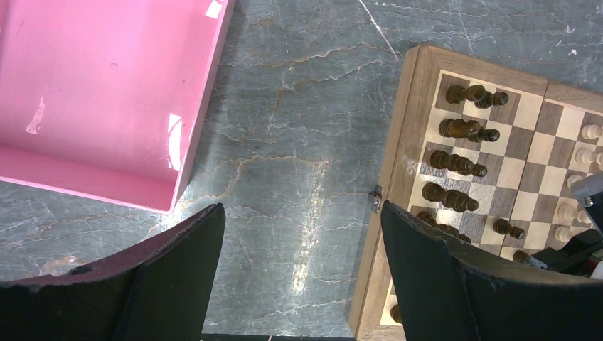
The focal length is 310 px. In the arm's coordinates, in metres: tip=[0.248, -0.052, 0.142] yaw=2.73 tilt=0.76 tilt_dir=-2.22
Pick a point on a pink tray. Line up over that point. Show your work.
Pink tray: at (109, 60)
Where the gripper would land: (270, 171)
Gap right in the picture ≈ -0.122 m
Gap up in the picture ≈ 0.090 m
Picture right, in the arm's axes = (cos(yaw), sin(yaw)) = (cos(2.73), sin(2.73)) = (-0.916, 0.400)
Picture up, in the arm's axes = (-sin(yaw), cos(yaw)) = (-0.400, -0.916)
Move = gap right · picture right + gap up · picture up = -0.122 · (-0.916, 0.400) + 0.090 · (-0.400, -0.916) = (0.076, -0.131) m
Goal = tip + move = (0.248, -0.052) + (0.076, -0.131) = (0.324, -0.183) m
Distance to move = √(0.076² + (-0.131)²) = 0.151 m
Lined up before the move (within 0.02 m)? 0.151 ≥ 0.02, so no
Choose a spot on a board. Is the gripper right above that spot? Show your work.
Board: at (520, 193)
Where the gripper would land: (270, 171)
Gap right in the picture ≈ 0.254 m
Gap up in the picture ≈ -0.027 m
Picture right, in the arm's axes = (cos(yaw), sin(yaw)) = (cos(2.73), sin(2.73)) = (-0.916, 0.400)
Picture up, in the arm's axes = (-sin(yaw), cos(yaw)) = (-0.400, -0.916)
Move = gap right · picture right + gap up · picture up = 0.254 · (-0.916, 0.400) + (-0.027) · (-0.400, -0.916) = (-0.222, 0.126) m
Goal = tip + move = (0.248, -0.052) + (-0.222, 0.126) = (0.026, 0.074) m
Distance to move = √((-0.222)² + 0.126²) = 0.255 m
Lined up (within 0.02 m)? 0.255 ≥ 0.02, so no
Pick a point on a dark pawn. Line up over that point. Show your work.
Dark pawn: at (503, 227)
Where the gripper would land: (270, 171)
Gap right in the picture ≈ 0.228 m
Gap up in the picture ≈ -0.058 m
Picture right, in the arm's axes = (cos(yaw), sin(yaw)) = (cos(2.73), sin(2.73)) = (-0.916, 0.400)
Picture up, in the arm's axes = (-sin(yaw), cos(yaw)) = (-0.400, -0.916)
Move = gap right · picture right + gap up · picture up = 0.228 · (-0.916, 0.400) + (-0.058) · (-0.400, -0.916) = (-0.186, 0.144) m
Goal = tip + move = (0.248, -0.052) + (-0.186, 0.144) = (0.062, 0.092) m
Distance to move = √((-0.186)² + 0.144²) = 0.235 m
Lined up before the move (within 0.02 m)? 0.235 ≥ 0.02, so no
